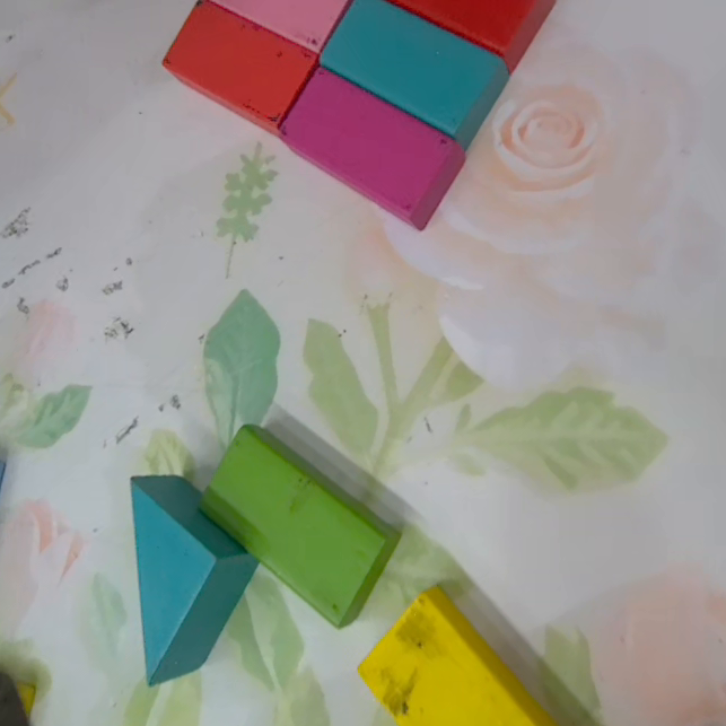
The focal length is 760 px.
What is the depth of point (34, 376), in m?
0.294
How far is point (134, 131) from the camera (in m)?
0.306
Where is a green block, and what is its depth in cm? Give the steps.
Location: (297, 524)
Opposite edges: (219, 465), (373, 585)
Size in the image = sqrt((373 - 219)**2 + (585 - 465)**2) = 195 px
Actual size ~ 6.1 cm
Distance = focal length * actual size / size in the image = 760 * 6.1 / 195 = 23.8 cm
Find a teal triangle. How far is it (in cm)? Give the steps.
Location: (192, 561)
Opposite edges: (139, 581), (253, 573)
Size in the image = sqrt((253 - 139)**2 + (581 - 573)**2) = 114 px
Actual size ~ 3.4 cm
Distance = focal length * actual size / size in the image = 760 * 3.4 / 114 = 22.7 cm
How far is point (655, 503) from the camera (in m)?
0.217
